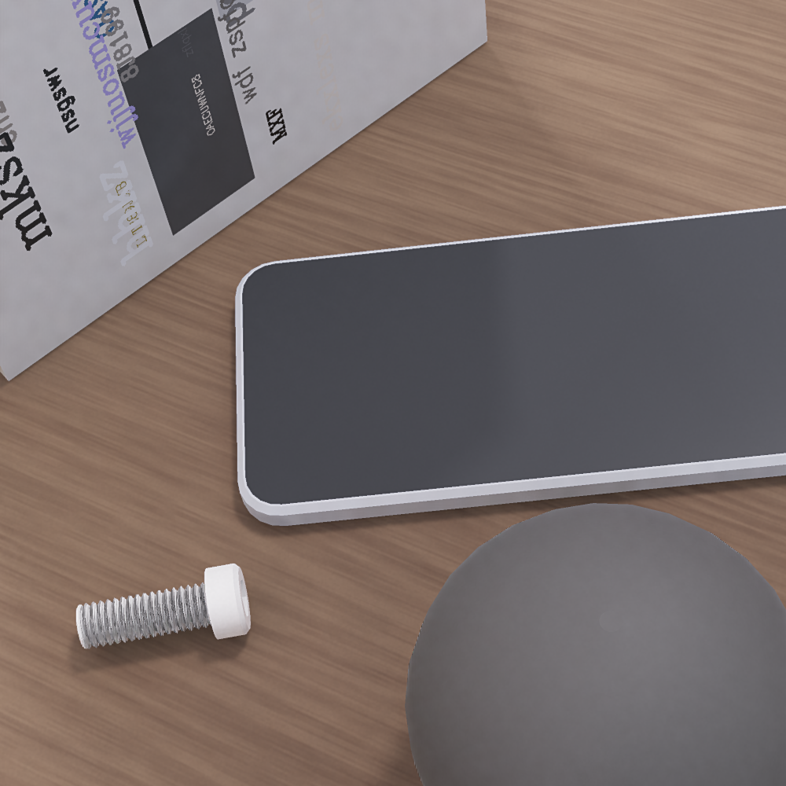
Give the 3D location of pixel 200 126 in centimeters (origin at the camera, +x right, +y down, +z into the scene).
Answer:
(-4.6, -6.3, 37.8)

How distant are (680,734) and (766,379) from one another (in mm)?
125

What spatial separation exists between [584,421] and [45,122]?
13.6 centimetres

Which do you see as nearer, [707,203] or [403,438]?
[403,438]

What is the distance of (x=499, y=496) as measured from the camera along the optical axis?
1.166 feet

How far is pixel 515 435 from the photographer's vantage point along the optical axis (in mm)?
360

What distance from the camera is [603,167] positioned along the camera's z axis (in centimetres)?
41.0

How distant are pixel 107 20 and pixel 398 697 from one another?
156mm

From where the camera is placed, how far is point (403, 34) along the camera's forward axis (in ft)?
1.342

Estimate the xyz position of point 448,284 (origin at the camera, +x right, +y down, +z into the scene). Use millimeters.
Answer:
(13, -26, 384)

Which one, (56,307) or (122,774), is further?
(56,307)

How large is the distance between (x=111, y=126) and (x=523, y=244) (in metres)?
0.103

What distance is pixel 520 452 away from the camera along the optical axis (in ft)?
1.173

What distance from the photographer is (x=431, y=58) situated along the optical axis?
0.423 m

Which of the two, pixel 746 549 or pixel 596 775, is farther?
pixel 746 549

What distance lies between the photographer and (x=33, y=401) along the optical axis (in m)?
0.387

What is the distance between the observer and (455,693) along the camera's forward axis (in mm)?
271
